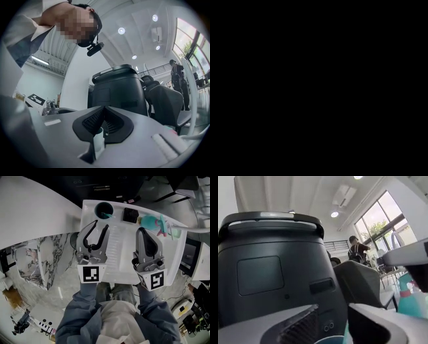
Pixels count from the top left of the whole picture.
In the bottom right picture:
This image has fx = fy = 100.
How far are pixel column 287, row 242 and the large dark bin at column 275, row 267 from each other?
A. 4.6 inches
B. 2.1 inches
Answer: A.
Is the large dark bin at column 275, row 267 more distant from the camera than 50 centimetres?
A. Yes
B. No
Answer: B.
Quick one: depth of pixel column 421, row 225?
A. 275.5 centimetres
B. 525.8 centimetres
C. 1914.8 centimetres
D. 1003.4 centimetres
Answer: A.
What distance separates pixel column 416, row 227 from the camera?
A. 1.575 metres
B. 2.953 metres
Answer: B.
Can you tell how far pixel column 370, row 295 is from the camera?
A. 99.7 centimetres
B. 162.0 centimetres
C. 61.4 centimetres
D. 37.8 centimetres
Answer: C.
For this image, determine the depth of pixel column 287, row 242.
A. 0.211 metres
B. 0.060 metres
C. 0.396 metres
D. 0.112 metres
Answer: C.
